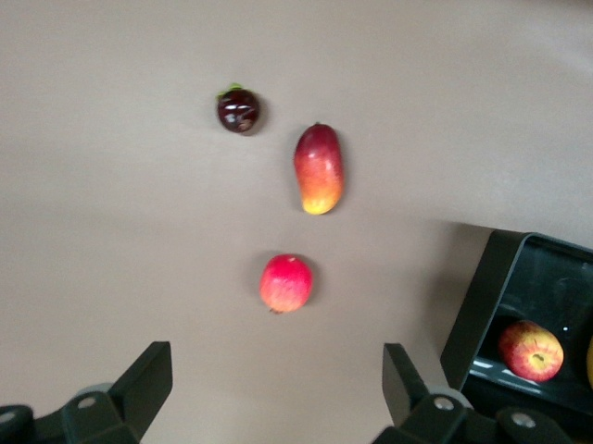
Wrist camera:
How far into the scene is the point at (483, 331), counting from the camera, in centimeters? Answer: The depth is 43.5 centimeters.
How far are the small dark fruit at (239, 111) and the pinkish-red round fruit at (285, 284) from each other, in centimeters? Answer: approx 24.2 centimeters
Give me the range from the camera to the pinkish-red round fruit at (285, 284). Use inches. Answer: It's about 19.0 inches away.
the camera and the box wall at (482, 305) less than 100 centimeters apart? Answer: yes
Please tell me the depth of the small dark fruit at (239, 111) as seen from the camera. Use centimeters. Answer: 48.4 centimeters or so.
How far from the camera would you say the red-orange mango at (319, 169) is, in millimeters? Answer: Somewhere near 474 millimeters.
